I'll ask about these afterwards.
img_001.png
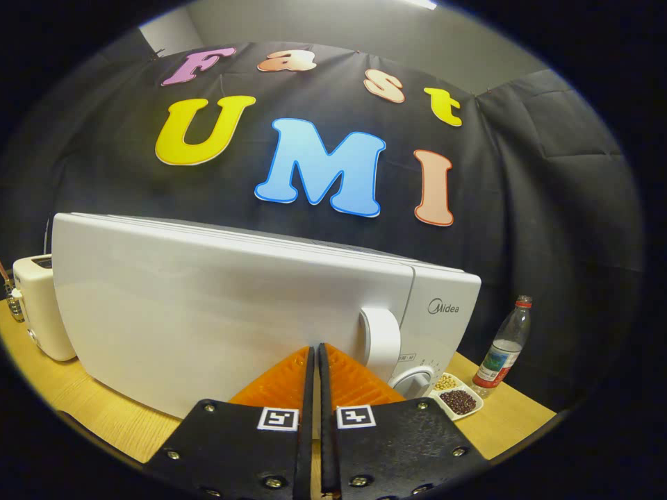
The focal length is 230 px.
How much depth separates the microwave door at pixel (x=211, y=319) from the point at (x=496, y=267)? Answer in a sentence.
From the camera, the point at (x=496, y=267) is more distant than the microwave door at pixel (x=211, y=319) by 55.6 centimeters.

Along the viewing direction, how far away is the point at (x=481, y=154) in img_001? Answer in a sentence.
The point at (x=481, y=154) in img_001 is at a depth of 71.2 centimeters.

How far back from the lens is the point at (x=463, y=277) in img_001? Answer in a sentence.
The distance between the camera and the point at (x=463, y=277) in img_001 comes out to 14.7 centimeters.

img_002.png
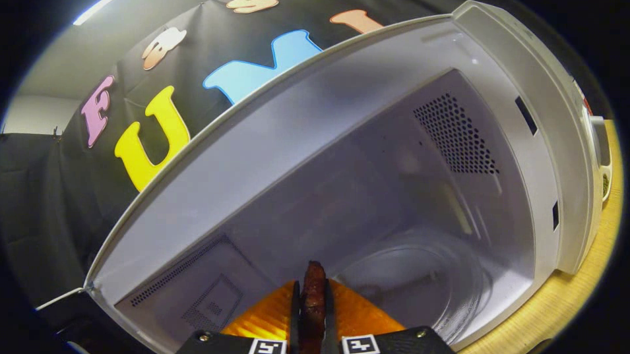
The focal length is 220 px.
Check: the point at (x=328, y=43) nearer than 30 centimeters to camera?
Nope.

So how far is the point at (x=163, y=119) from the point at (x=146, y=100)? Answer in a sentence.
The distance of the point at (x=163, y=119) from the point at (x=146, y=100) is about 14.7 centimeters.

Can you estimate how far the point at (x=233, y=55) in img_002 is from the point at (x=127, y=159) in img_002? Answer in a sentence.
The straight-line distance between the point at (x=127, y=159) in img_002 and the point at (x=233, y=55) in img_002 is 47.2 centimeters.

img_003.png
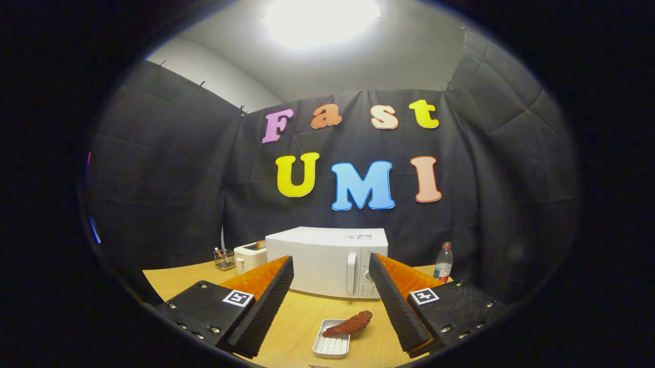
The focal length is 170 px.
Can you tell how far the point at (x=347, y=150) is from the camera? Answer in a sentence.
From where the picture was taken, the point at (x=347, y=150) is about 95.9 centimeters away.

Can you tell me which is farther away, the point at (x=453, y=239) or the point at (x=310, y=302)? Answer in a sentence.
Depth comparison of the point at (x=453, y=239) and the point at (x=310, y=302): the farther is the point at (x=453, y=239).

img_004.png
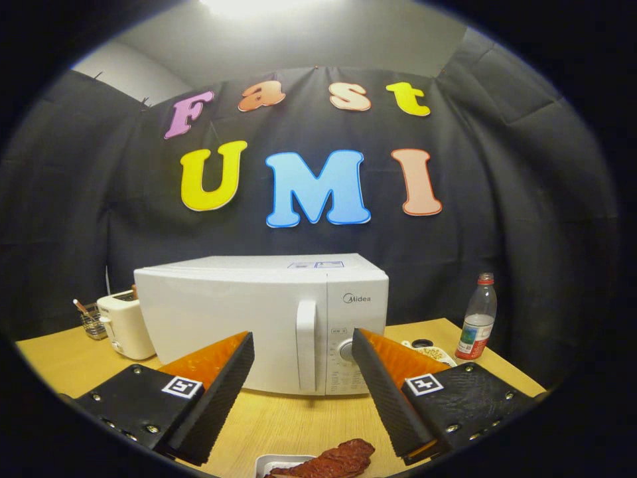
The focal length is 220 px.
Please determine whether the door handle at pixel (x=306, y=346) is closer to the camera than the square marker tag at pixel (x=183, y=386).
Nope.

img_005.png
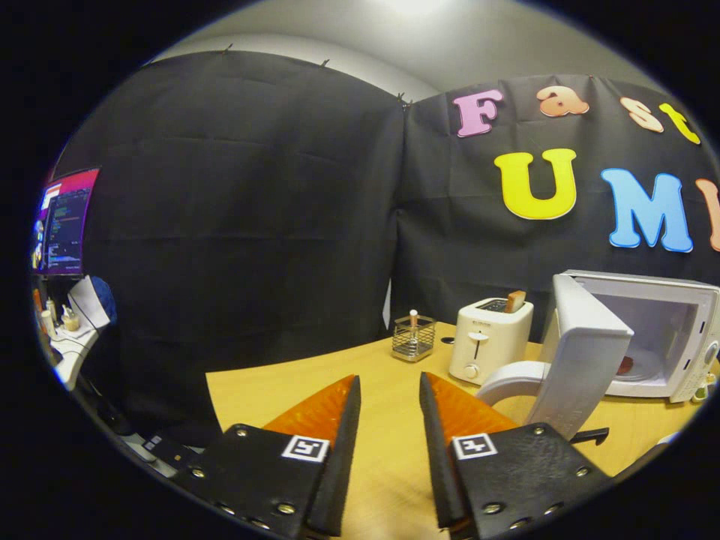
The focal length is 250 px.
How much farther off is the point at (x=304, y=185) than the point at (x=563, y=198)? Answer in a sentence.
The depth gap between the point at (x=563, y=198) and the farther point at (x=304, y=185) is 27.1 centimeters.

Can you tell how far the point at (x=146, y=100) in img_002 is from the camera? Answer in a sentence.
The depth of the point at (x=146, y=100) in img_002 is 49.1 centimeters.

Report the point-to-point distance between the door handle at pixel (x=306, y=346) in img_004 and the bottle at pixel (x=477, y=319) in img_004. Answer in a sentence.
Taking depth into account, the door handle at pixel (x=306, y=346) in img_004 and the bottle at pixel (x=477, y=319) in img_004 are 28.0 centimeters apart.

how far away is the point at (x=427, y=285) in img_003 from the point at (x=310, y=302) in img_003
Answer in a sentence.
The point at (x=427, y=285) in img_003 lies at a distance from the point at (x=310, y=302) in img_003 of about 49.2 centimeters.

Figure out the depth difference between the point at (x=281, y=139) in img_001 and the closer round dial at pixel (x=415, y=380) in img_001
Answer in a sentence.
The depth of the point at (x=281, y=139) in img_001 exceeds that of the round dial at pixel (x=415, y=380) in img_001 by 40.4 centimeters.

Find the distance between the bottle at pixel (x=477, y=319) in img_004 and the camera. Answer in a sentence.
The depth at the bottle at pixel (x=477, y=319) in img_004 is 26.1 centimeters.

